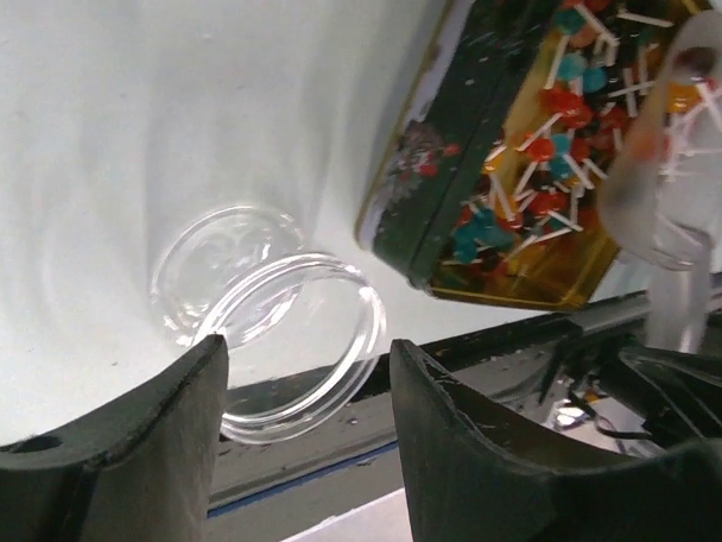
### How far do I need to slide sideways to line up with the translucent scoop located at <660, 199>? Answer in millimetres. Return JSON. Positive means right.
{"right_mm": 160}

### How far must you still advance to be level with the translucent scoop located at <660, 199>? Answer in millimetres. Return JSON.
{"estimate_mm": 94}

